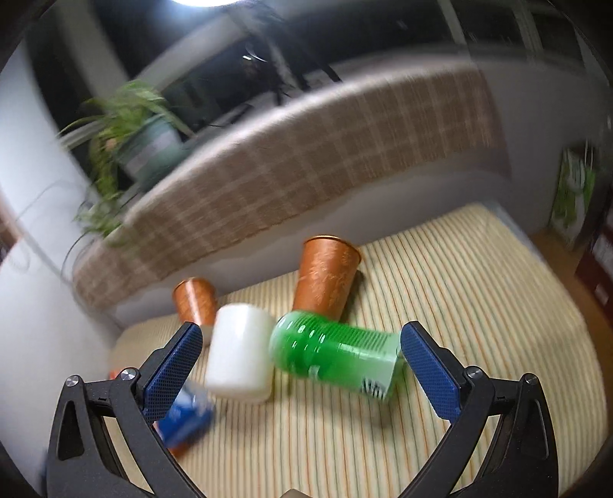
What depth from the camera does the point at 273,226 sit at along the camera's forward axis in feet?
1.105

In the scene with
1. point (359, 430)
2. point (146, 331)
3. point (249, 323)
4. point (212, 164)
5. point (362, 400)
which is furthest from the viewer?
point (146, 331)

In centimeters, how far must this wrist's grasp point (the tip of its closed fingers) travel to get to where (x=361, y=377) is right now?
7.6

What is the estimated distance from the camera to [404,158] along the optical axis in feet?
0.901

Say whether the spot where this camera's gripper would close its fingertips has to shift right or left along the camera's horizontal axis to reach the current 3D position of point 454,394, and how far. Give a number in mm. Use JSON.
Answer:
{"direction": "right", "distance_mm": 50}

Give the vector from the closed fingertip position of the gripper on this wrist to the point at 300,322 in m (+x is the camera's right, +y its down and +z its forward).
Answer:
(-0.002, 0.024, 0.076)

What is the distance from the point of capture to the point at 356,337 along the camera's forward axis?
179 mm

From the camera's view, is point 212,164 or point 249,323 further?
point 212,164

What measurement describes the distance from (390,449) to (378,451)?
11 millimetres

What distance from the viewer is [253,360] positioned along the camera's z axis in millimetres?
207

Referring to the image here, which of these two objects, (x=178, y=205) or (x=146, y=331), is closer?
(x=178, y=205)

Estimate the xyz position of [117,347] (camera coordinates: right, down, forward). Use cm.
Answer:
(-46.4, 23.2, 42.3)

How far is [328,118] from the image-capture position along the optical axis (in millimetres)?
238

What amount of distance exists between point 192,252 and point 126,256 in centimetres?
14.5

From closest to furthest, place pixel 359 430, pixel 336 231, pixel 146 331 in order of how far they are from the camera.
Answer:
pixel 359 430
pixel 336 231
pixel 146 331

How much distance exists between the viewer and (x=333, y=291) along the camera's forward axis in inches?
9.26

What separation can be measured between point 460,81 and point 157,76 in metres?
1.079

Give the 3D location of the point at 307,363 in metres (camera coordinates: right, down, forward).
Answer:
(0.004, 0.091, 0.183)

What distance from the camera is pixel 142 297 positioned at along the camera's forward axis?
1.396 feet

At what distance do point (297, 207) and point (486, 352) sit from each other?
287 millimetres

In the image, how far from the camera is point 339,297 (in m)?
0.237

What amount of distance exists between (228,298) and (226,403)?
175 mm

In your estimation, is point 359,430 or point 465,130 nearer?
point 359,430

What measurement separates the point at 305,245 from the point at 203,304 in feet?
0.545

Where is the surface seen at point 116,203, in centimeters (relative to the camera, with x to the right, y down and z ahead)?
(-26.9, -7.4, 25.8)

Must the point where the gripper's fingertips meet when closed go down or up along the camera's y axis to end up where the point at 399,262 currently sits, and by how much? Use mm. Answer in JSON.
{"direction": "up", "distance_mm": 27}

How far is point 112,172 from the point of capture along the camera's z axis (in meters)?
0.251
